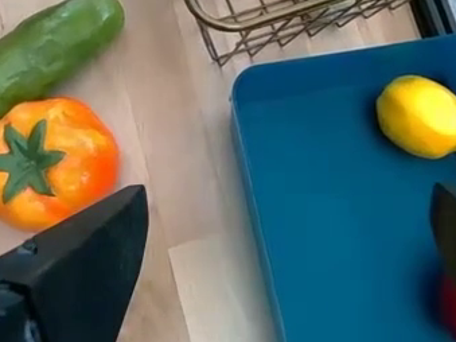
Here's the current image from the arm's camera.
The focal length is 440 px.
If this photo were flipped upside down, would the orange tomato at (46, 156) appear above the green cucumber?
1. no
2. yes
2.
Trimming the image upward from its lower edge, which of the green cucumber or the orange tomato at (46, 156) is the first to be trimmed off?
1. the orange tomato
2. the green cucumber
1.
